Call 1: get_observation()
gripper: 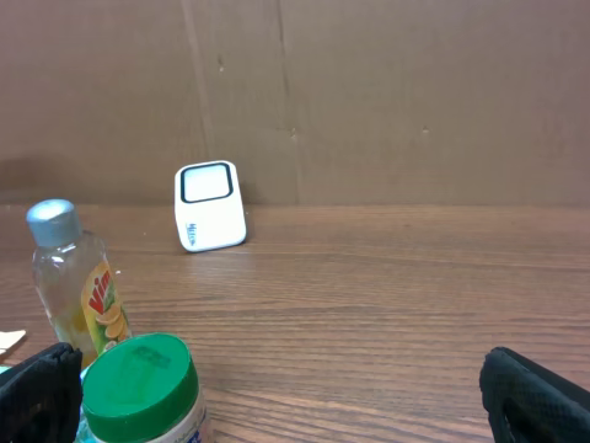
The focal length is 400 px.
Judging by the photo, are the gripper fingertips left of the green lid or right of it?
right
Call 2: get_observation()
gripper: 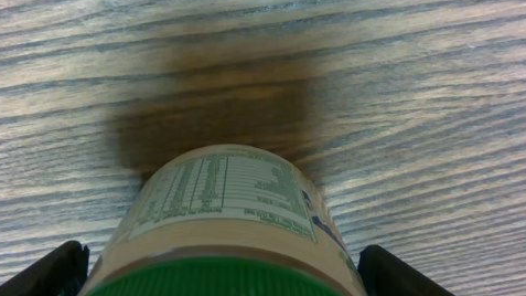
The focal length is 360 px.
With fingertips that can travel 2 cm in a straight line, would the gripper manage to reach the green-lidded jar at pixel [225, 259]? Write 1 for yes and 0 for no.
0
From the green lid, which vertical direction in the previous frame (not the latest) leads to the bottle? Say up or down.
up
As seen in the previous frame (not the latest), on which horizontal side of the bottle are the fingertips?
right
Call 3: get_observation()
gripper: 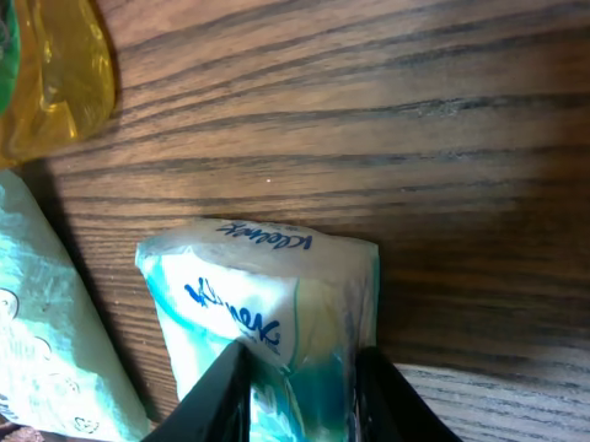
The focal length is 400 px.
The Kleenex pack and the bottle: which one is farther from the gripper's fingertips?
the bottle
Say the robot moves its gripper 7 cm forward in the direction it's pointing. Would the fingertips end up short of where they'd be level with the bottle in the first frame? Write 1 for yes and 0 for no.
1
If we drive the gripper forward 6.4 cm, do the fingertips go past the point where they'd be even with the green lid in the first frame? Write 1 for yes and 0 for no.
0
